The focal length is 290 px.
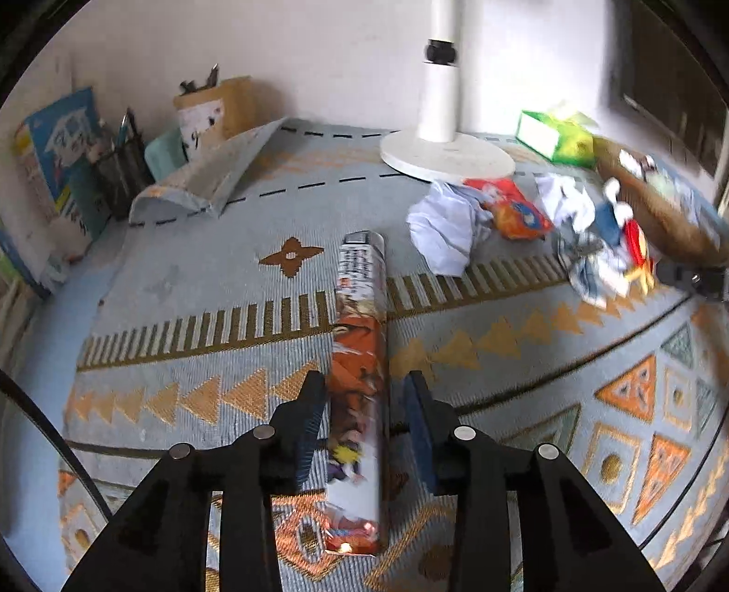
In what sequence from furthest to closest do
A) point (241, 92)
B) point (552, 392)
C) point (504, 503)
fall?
1. point (241, 92)
2. point (552, 392)
3. point (504, 503)

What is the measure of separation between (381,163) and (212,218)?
17.7 cm

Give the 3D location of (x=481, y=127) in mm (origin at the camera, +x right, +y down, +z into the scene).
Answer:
(184, -267, 366)

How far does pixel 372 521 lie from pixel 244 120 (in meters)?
0.34

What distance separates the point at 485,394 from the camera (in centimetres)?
11.8

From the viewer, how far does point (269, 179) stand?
0.27 metres

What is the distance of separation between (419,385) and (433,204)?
105 mm

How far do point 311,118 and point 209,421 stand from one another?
362 mm

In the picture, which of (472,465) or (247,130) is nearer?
(472,465)

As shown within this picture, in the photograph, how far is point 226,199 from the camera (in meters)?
0.23

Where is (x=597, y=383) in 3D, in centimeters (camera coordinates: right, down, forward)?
(13.1, 4.8, 11.4)

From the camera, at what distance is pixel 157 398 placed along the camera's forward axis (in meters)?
0.12

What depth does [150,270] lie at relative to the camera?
185 mm

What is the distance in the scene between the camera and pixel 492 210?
19.2 centimetres

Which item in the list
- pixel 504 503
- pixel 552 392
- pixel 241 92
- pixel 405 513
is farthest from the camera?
pixel 241 92

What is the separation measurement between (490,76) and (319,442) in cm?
47.7

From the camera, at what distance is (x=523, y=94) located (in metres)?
0.32

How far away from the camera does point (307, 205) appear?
228 mm

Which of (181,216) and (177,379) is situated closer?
(177,379)

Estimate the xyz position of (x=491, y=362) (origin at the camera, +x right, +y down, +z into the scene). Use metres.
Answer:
(0.063, 0.032, 0.129)

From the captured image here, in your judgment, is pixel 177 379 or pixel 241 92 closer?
pixel 177 379

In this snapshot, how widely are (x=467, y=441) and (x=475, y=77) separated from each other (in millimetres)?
447

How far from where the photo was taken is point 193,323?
0.490 ft
